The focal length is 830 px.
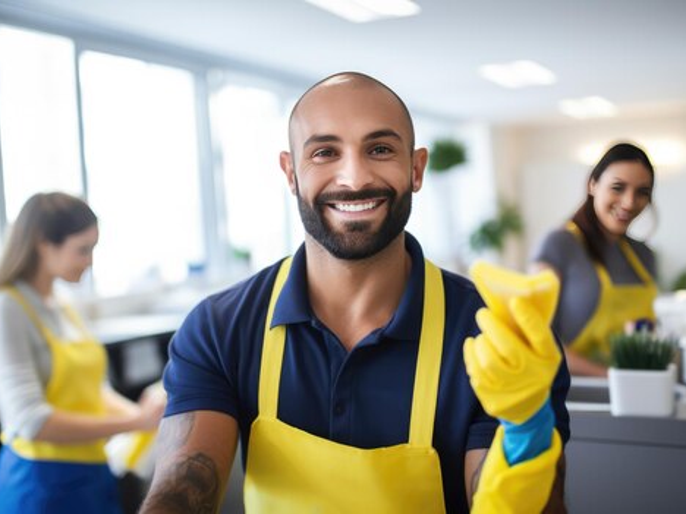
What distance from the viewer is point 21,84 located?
4.55 m

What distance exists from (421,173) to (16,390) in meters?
1.27

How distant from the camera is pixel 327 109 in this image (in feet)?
4.28

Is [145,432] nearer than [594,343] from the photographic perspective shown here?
No

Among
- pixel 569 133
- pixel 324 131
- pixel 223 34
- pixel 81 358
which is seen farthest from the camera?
pixel 569 133

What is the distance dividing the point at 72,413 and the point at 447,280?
4.05ft

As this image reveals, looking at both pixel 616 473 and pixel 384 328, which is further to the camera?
pixel 616 473

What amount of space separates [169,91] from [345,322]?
185 inches

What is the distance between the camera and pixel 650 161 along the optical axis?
4.85 feet

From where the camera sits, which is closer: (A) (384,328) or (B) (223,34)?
(A) (384,328)

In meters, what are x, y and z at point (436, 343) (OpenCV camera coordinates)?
(0.15, 0.14, 1.32)

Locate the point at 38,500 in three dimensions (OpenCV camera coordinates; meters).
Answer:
(-0.77, 0.61, 2.09)

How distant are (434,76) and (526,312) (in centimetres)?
636

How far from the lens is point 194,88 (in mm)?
5940

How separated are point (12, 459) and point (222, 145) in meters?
4.22

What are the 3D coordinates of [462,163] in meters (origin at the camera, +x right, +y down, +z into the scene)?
(1.32, -1.03, 9.15)

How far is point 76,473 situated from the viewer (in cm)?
217

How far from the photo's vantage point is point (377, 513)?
1.26 m

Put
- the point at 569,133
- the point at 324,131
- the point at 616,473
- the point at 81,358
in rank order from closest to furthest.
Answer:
the point at 324,131
the point at 616,473
the point at 81,358
the point at 569,133

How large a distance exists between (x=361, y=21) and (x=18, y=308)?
325 centimetres

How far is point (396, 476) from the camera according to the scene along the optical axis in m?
1.26

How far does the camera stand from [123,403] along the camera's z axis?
250cm

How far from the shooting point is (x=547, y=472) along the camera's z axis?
3.35ft
